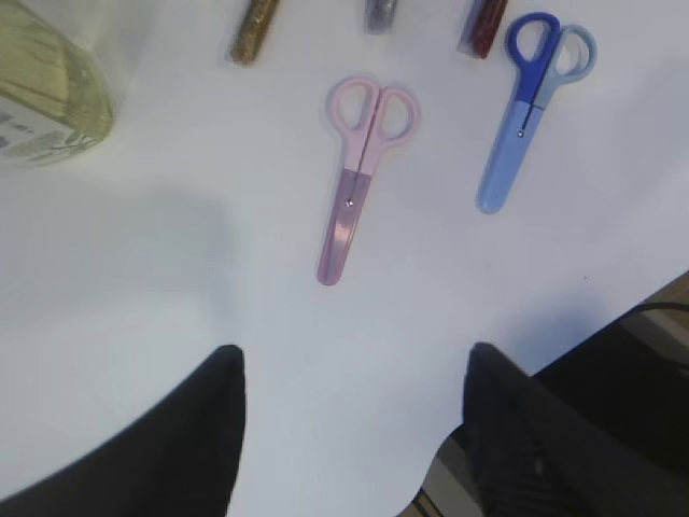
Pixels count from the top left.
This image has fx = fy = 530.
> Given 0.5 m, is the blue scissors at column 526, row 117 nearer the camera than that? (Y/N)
Y
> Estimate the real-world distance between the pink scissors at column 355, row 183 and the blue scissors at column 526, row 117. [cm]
Roughly 10.9 cm
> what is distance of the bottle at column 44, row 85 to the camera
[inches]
Roughly 8.5 in
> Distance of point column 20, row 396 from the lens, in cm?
Roughly 30.2 cm
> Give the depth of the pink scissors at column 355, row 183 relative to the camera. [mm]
Roughly 309 mm
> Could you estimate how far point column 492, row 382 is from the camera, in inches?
Roughly 3.9 in
